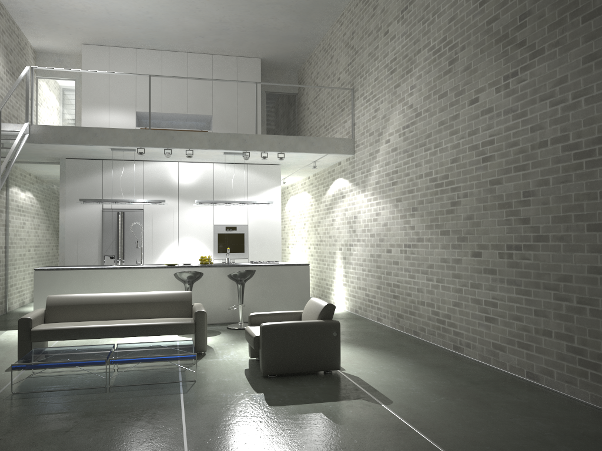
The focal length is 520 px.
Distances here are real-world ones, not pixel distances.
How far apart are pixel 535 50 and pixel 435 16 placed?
2184 mm

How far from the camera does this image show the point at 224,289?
8733 millimetres

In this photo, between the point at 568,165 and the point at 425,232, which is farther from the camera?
the point at 425,232

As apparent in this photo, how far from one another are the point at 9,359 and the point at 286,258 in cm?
990

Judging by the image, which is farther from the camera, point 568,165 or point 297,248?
point 297,248

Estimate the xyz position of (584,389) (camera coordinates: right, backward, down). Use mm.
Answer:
(2371, -4367, 1376)

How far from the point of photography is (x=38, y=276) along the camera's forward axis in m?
8.04

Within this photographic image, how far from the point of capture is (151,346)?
219 inches

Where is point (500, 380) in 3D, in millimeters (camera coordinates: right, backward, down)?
(1941, -5084, 1511)

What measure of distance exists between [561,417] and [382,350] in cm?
267

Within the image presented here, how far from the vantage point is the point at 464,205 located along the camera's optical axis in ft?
20.2

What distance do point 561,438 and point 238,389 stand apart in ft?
8.76

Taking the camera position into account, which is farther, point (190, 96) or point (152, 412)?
point (190, 96)

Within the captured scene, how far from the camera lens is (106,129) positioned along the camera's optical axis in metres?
8.74

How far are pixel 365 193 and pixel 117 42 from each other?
7095mm

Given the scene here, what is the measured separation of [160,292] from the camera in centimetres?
693

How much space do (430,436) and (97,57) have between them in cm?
1156

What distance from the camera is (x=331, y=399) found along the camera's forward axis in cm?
450

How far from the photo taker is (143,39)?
39.0ft

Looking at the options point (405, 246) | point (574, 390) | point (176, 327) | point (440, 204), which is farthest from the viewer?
point (405, 246)

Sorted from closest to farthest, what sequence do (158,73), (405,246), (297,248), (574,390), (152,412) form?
1. (152,412)
2. (574,390)
3. (405,246)
4. (158,73)
5. (297,248)

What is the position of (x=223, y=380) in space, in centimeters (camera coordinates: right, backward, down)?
(-77, -514, 153)

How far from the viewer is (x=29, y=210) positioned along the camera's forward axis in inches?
408
